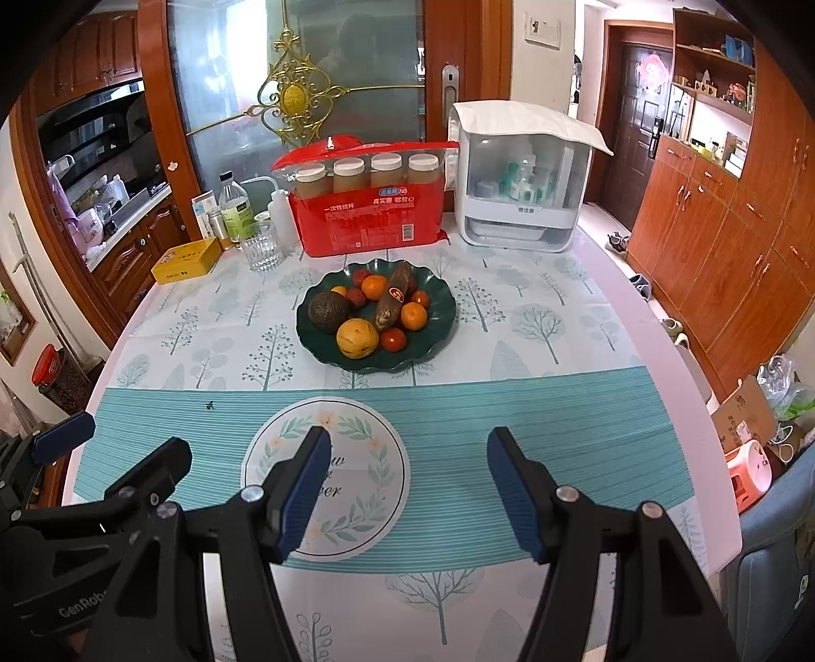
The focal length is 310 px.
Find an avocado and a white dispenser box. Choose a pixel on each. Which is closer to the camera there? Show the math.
Avocado: at (329, 306), depth ≈ 41.9 cm
White dispenser box: at (524, 157), depth ≈ 46.7 cm
Depths: 41.9 < 46.7
Closer to the camera: avocado
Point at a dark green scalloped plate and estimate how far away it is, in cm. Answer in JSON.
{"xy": [321, 343], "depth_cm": 43.0}
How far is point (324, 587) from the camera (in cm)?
24.0
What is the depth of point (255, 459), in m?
0.33
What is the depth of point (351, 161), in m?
0.47
